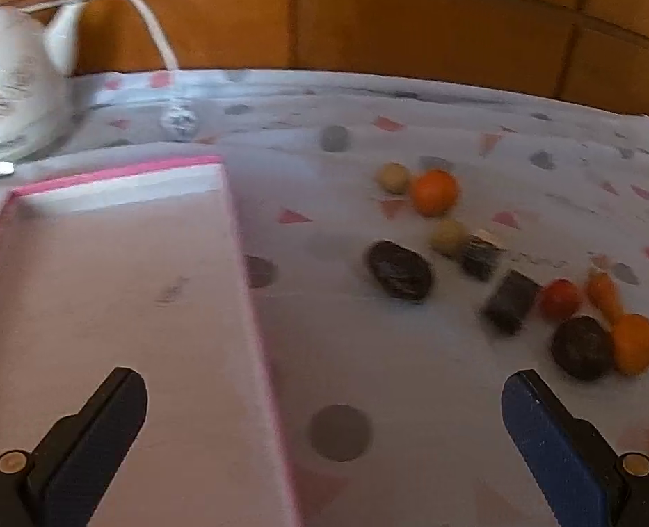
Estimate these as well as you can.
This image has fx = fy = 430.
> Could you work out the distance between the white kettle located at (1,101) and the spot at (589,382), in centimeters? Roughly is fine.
~55 centimeters
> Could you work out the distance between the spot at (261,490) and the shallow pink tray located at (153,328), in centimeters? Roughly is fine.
~11 centimeters
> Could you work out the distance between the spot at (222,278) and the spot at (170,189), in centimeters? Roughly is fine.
~11 centimeters
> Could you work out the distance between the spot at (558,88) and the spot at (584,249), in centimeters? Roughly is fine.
~35 centimeters
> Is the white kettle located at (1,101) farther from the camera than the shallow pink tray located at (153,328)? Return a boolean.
true
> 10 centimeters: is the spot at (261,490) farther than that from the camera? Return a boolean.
true
